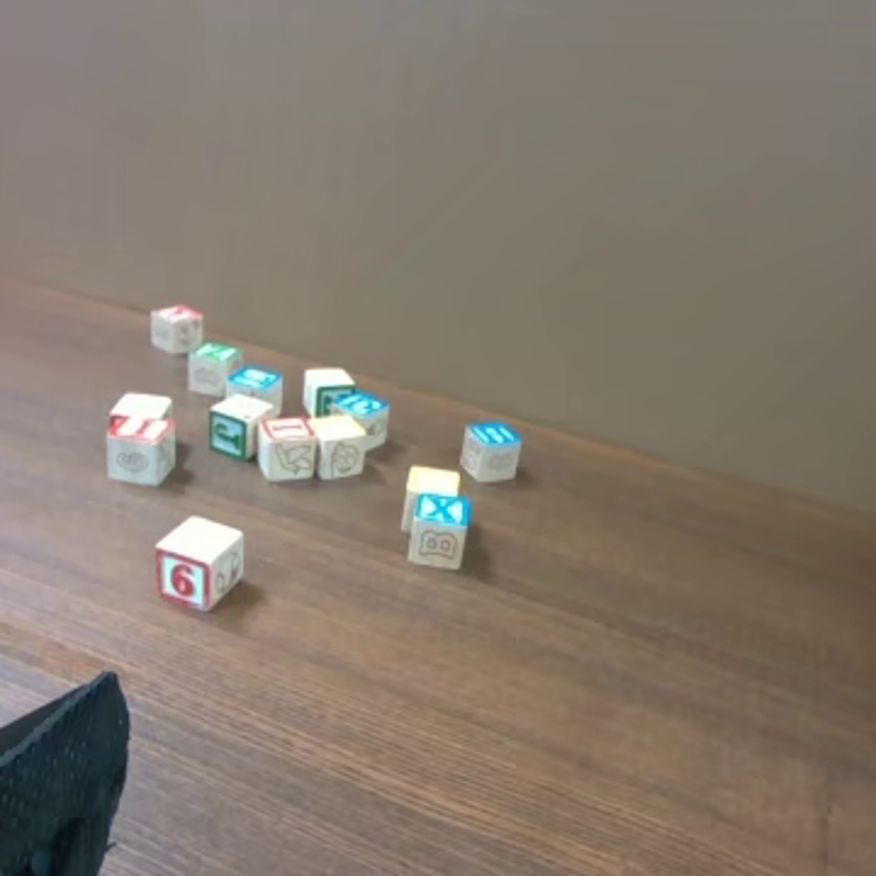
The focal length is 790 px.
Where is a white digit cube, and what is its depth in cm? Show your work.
Pixel: (444, 512)
Opposite edges: (434, 566), (444, 496)
Size in pixels = √((444 − 434)² + (566 − 496)²) = 71 px
Real size ≈ 4.0 cm
Depth = focal length × real size ÷ size in pixels = 790 × 4.0 ÷ 71 = 44.5 cm
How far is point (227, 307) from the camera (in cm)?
70.2
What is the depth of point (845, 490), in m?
0.610
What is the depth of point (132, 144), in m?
0.670
